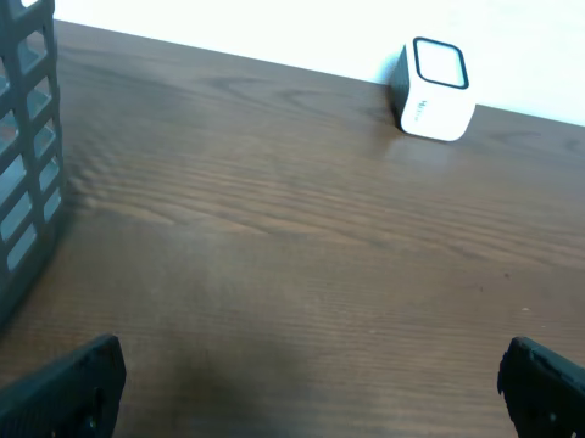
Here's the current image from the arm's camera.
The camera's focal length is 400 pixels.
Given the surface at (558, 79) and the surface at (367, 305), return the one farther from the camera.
The more distant is the surface at (558, 79).
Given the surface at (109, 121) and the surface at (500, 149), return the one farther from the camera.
The more distant is the surface at (500, 149).
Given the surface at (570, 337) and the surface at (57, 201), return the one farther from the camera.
The more distant is the surface at (570, 337).
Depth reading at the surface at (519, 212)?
That's 427 mm.
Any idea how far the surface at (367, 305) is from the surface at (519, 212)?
Straight line: 250 mm.
